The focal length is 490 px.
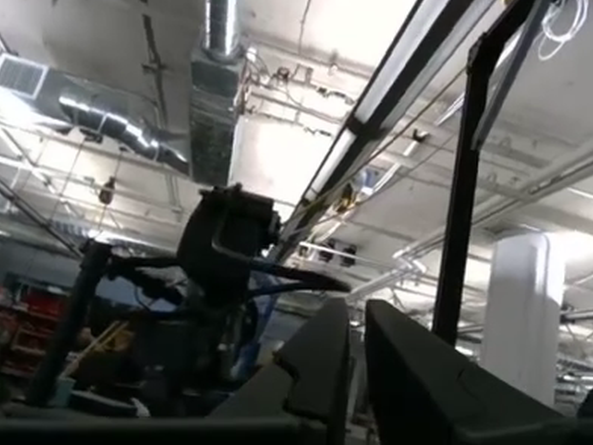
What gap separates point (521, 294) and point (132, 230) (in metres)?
4.16

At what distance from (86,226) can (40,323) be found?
117.1 centimetres

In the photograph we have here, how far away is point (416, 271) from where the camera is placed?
5.07 meters

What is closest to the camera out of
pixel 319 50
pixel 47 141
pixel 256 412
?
pixel 256 412

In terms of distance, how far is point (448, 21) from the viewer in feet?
5.26

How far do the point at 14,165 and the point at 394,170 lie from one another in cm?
406.5

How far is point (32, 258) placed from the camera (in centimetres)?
549.4

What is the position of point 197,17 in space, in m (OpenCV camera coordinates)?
(-0.560, -1.162, 2.817)

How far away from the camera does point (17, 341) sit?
16.667 feet

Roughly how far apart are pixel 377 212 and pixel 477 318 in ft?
5.19

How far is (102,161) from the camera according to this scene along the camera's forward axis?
4986mm

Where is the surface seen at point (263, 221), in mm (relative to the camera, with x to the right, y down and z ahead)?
(-29, 0, 444)

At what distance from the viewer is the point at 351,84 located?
3028 mm

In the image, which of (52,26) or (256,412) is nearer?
(256,412)

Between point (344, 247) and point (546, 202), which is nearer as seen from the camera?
point (546, 202)

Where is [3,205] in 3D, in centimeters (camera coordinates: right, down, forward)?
(-327.1, -19.2, 556.1)

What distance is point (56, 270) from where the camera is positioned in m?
5.51

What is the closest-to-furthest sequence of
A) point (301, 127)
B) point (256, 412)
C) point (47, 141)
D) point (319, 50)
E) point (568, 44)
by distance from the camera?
point (256, 412) < point (568, 44) < point (319, 50) < point (301, 127) < point (47, 141)

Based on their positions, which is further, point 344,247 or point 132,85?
point 344,247

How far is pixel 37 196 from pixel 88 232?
698mm

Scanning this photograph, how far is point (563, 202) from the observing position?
3.71 meters

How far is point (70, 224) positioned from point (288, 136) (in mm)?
3331

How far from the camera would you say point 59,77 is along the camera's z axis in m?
3.42
